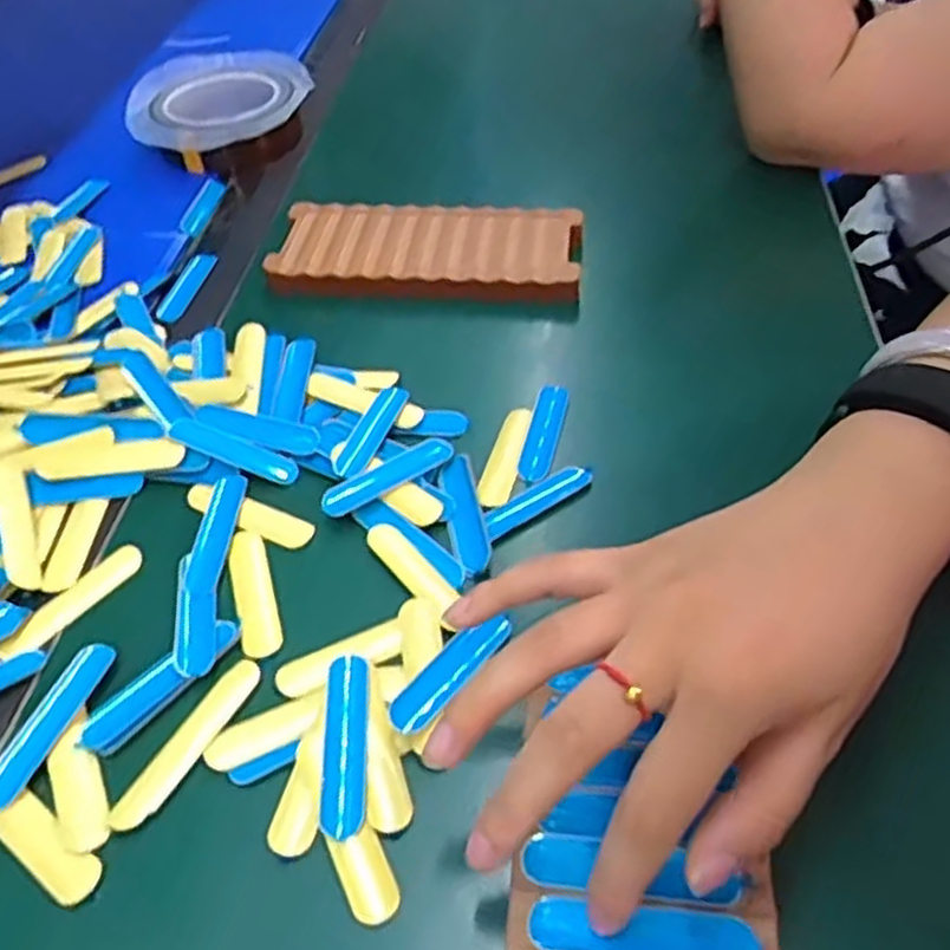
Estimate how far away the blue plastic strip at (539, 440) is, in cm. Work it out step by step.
Endpoints: (556, 386), (531, 484)
Actual span ≈ 4.7 cm
Span in the image = √((556 − 531)² + (484 − 386)²) = 101 px
Focal length ≈ 840 px
Depth = focal length × actual span / span in the image = 840 × 4.7 / 101 = 39.1 cm
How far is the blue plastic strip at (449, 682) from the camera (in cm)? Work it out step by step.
Endpoints: (501, 615), (396, 730)
Actual span ≈ 5.4 cm
Span in the image = √((501 − 396)² + (730 − 615)²) = 156 px
Depth = focal length × actual span / span in the image = 840 × 5.4 / 156 = 29.1 cm
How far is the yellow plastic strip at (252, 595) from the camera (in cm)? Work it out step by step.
Endpoints: (242, 531), (265, 658)
Actual span ≈ 5.2 cm
Span in the image = √((265 − 242)² + (658 − 531)²) = 129 px
Depth = focal length × actual span / span in the image = 840 × 5.2 / 129 = 33.9 cm
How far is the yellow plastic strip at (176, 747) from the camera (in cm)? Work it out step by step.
Endpoints: (254, 662), (116, 831)
Actual span ≈ 7.5 cm
Span in the image = √((254 − 116)² + (831 − 662)²) = 218 px
Depth = focal length × actual span / span in the image = 840 × 7.5 / 218 = 28.9 cm
